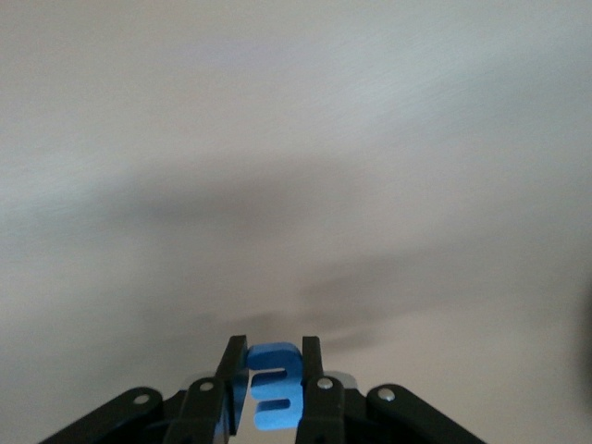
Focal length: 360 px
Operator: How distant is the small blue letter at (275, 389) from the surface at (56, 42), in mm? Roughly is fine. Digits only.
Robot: 195
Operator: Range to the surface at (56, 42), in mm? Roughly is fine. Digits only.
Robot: 173
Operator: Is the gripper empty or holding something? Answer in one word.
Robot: Holding
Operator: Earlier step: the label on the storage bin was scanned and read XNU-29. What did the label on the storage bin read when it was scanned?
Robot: The storage bin's label read XNU-29.
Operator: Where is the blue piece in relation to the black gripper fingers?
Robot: The blue piece is between the two black gripper fingers.
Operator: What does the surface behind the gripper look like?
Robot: It is a plain, smooth greyish surface with soft, blurry shadows on it.
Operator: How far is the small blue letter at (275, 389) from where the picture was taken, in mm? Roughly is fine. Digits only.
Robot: 155
